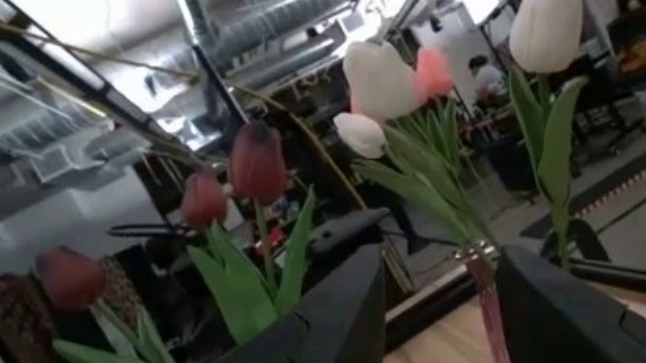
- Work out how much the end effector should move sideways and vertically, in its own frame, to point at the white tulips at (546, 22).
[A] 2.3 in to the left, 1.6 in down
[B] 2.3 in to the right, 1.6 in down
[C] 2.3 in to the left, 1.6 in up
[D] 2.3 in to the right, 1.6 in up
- D
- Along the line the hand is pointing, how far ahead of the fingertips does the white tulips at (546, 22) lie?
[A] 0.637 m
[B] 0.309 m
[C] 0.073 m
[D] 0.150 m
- D
